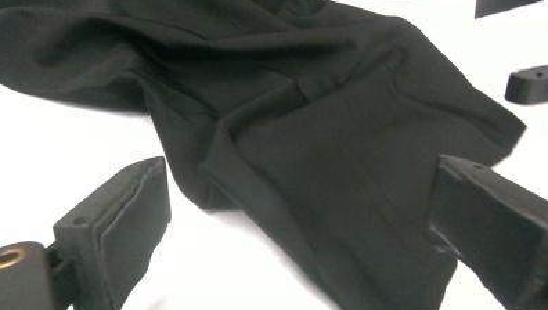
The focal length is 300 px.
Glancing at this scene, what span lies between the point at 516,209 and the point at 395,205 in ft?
0.300

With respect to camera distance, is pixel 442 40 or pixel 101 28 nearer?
pixel 101 28

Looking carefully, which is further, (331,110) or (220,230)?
(331,110)

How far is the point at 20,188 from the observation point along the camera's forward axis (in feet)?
0.389

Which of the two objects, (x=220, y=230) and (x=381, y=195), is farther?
(x=381, y=195)

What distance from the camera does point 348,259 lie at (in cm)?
12.7

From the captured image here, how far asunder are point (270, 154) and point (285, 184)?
15mm

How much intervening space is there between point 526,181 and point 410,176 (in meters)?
0.093

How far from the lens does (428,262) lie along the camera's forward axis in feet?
0.473

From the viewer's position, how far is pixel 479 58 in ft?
0.818

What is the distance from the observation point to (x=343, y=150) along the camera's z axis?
16.0 cm

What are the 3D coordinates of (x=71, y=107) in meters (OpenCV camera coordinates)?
(-0.089, -0.021, 0.130)

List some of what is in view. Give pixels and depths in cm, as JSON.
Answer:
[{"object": "hem", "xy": [298, 249], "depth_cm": 11.7}]

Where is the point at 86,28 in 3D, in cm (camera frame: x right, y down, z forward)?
(-8.7, -5.9, 13.6)

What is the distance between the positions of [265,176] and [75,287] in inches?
3.23

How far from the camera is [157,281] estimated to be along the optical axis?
11.5 centimetres

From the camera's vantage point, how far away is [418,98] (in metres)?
0.193

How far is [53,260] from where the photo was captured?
0.059 m
